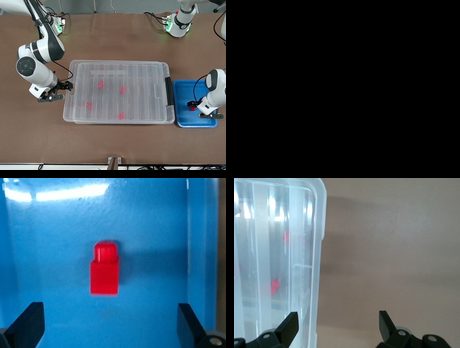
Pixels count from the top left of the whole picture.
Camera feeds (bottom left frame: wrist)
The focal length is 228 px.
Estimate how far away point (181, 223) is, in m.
0.268
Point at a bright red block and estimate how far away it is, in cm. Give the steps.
Pixel: (105, 269)
Edges: (104, 241), (104, 295)
Apparent size = 295 - 241 = 54 px
Physical size ≈ 6.0 cm
Depth = focal length · physical size / apparent size = 228 · 6.0 / 54 = 25.3 cm
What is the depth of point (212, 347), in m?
0.100
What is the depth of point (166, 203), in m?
0.265
